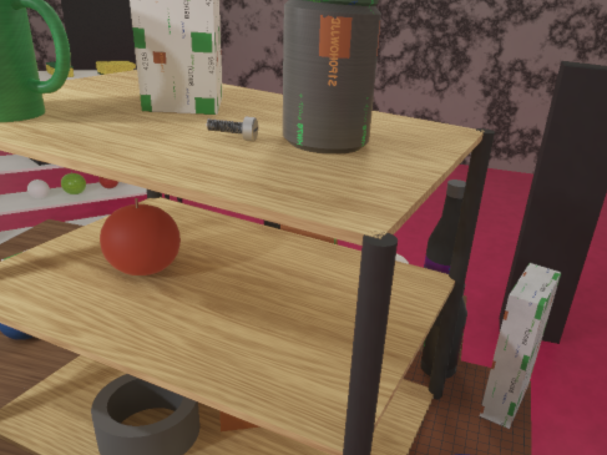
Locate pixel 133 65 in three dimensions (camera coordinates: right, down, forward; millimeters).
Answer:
(-585, -566, 2005)

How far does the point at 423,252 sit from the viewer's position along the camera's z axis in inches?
94.47

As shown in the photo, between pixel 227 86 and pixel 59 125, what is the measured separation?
230 mm

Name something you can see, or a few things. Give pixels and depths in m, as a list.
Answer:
- box (176, 33): 0.492 m
- jar (329, 64): 0.396 m

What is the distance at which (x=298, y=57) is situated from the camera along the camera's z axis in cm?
40.4

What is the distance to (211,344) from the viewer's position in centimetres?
47.9

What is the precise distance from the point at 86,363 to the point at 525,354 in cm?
54.4

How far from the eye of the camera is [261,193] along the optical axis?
34.6 cm

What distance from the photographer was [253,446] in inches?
23.14

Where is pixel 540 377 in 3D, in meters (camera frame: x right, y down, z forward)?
(0.761, 0.480, 1.623)

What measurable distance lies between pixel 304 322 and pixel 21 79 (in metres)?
0.308

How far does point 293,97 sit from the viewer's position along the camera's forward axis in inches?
16.49

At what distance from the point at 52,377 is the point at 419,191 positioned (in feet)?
1.794

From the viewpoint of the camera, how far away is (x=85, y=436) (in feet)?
1.975

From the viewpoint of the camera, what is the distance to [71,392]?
0.666 m
